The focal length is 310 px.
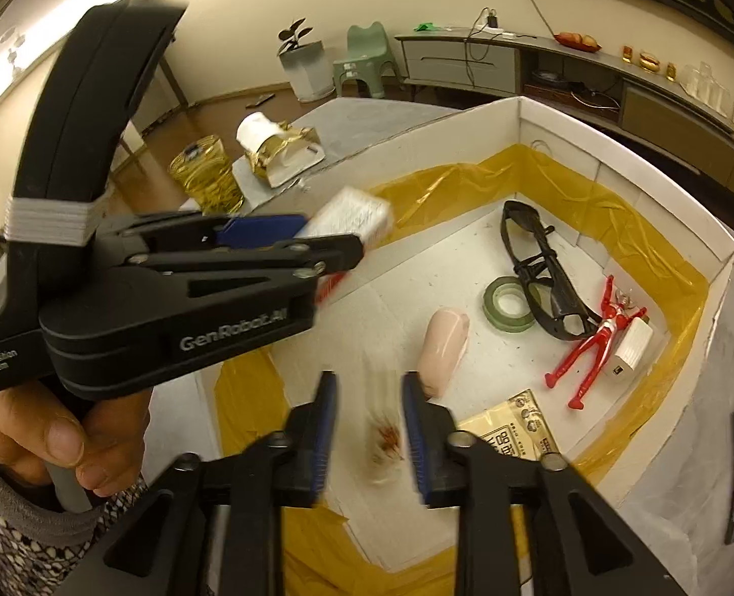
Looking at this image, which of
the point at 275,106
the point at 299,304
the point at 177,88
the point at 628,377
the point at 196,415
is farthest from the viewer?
the point at 177,88

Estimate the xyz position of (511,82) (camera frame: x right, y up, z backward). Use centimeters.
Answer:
(64.4, 96.3, -102.7)

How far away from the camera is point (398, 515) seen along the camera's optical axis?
0.549 feet

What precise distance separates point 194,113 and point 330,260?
4.578 m

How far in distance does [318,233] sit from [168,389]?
242mm

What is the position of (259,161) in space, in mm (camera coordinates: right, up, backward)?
(-154, 196, -399)

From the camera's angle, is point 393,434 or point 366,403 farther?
point 366,403

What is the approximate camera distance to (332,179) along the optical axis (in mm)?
193

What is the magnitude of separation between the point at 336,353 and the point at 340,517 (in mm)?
129

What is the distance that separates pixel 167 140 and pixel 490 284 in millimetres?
4001

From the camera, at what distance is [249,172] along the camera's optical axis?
0.482 metres

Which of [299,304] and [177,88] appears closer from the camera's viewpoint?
[299,304]

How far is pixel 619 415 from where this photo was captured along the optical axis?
0.158m

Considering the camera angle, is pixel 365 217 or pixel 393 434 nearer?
pixel 365 217

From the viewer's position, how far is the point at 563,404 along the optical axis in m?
0.179

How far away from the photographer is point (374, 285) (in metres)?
0.275

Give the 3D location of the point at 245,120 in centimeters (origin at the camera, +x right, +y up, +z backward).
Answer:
(-19.7, 29.0, -41.9)

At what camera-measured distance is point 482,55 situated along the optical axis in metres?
0.997

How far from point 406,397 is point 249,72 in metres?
3.585

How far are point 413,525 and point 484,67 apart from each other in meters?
1.562

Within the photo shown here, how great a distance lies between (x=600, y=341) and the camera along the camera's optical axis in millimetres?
184

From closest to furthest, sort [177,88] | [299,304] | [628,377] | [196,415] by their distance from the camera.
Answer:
[299,304], [628,377], [196,415], [177,88]

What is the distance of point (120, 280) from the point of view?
0.207 ft
